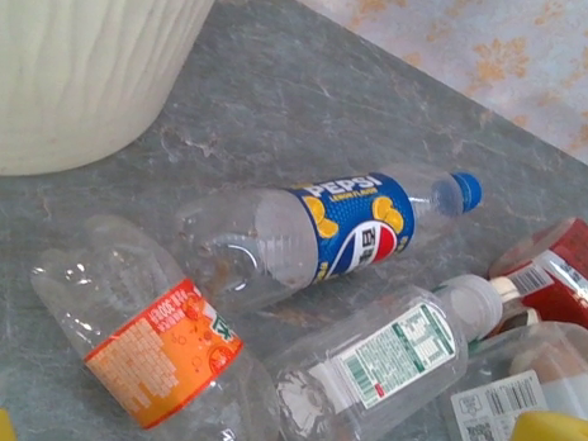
How far is the white-label bottle located at 388,356 from me, looking through this camera?
Answer: 23.7 centimeters.
Give the depth of the orange-label bottle located at 160,356 relative to the camera.
Answer: 19.6 centimeters.
How far away from the viewer does the surface at 293,421 sit?
Answer: 22.2 centimeters.
Tell me: the surface at 159,217 or the surface at 328,62, which is nearer the camera?
Answer: The surface at 159,217.
Of the surface at 584,307 and the surface at 264,226, which is a longer way from the camera?
Answer: The surface at 584,307.
depth from camera for the Pepsi bottle located at 344,230
Answer: 27.1 centimeters.
